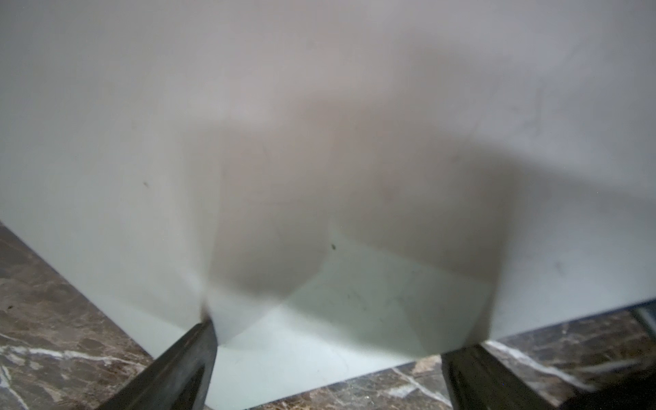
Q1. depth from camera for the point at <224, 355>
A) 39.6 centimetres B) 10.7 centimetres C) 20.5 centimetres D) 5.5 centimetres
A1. B

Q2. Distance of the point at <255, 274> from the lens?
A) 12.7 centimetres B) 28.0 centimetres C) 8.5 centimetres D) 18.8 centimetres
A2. C

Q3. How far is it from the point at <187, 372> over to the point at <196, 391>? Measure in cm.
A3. 1.1 centimetres

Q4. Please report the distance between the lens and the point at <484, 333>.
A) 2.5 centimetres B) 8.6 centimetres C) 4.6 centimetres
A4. B

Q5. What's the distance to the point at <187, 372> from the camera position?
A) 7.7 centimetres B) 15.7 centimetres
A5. A

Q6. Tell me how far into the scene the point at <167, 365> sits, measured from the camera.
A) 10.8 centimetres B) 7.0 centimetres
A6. B

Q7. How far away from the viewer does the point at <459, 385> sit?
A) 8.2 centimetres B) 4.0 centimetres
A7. A

